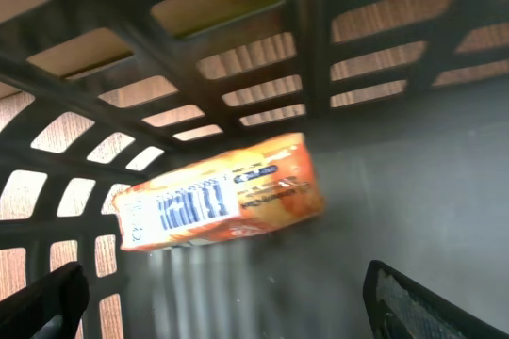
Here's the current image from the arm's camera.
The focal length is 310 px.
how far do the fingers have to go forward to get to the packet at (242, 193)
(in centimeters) Estimated 1.6cm.
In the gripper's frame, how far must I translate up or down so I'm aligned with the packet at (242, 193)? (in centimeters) It's 2.1cm up in the gripper's frame.
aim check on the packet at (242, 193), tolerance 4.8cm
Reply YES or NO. YES
